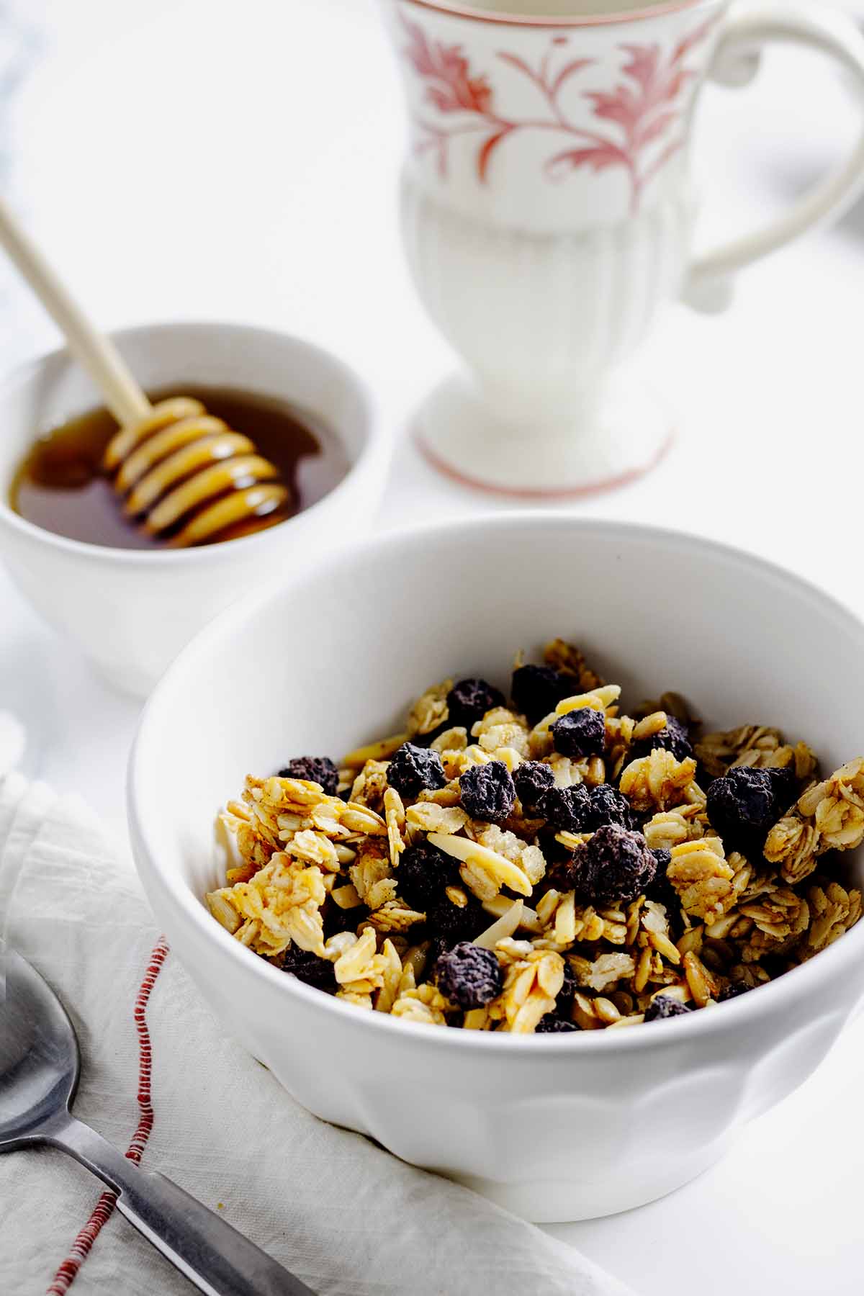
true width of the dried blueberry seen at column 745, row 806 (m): 0.016
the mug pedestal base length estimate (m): 0.068
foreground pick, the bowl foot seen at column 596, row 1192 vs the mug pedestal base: bowl foot
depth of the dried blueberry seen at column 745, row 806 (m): 0.387
